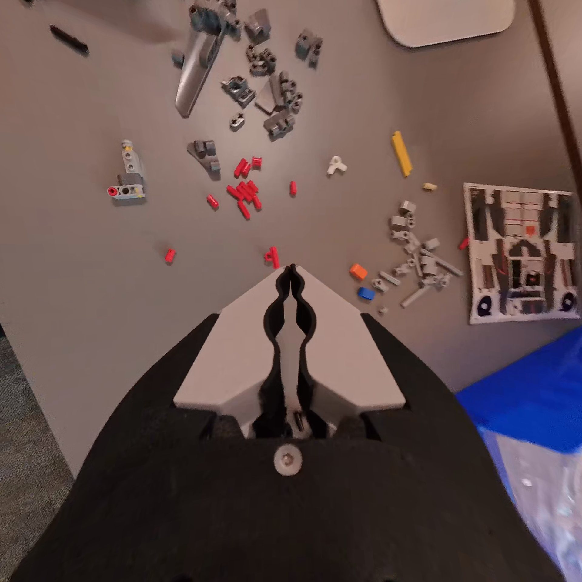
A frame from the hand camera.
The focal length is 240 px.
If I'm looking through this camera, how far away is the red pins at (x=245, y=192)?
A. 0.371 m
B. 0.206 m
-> B
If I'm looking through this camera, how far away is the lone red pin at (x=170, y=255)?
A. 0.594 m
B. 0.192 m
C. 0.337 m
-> B
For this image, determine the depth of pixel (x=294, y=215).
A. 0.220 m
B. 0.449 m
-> A
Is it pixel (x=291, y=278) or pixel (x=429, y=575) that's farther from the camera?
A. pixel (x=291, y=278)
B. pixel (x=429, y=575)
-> A
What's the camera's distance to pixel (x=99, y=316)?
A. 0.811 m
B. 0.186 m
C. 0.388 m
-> B
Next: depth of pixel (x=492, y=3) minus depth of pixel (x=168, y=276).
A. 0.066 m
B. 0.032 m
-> A
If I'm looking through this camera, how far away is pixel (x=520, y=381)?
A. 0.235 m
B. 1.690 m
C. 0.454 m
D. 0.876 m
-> A
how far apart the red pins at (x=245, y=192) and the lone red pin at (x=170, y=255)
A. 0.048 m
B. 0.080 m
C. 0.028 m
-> B
